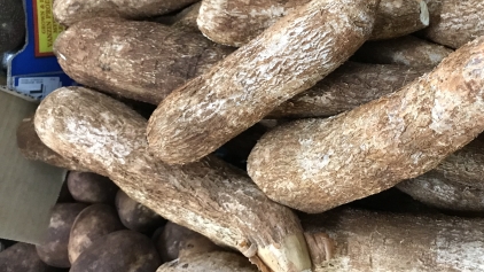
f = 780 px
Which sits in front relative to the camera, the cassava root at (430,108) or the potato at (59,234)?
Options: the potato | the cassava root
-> the cassava root
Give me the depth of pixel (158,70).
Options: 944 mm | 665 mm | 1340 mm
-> 665 mm
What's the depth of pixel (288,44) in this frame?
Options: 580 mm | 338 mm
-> 580 mm
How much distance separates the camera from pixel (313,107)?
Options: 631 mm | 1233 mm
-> 631 mm
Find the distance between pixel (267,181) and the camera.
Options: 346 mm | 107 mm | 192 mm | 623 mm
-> 623 mm
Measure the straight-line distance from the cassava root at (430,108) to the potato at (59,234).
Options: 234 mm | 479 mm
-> 479 mm
